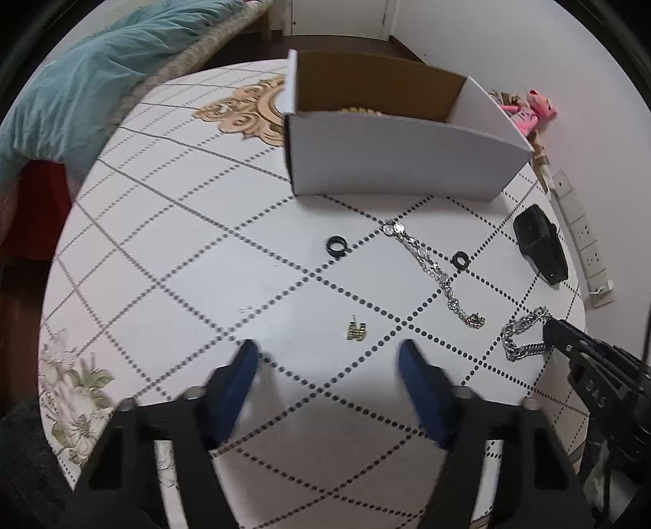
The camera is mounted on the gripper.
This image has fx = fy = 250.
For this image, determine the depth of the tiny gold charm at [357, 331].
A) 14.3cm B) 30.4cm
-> A) 14.3cm
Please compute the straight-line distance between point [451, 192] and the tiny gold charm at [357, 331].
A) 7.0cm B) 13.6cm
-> B) 13.6cm
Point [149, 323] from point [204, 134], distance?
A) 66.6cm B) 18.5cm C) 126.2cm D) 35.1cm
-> B) 18.5cm
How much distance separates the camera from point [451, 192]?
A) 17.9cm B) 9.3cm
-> A) 17.9cm
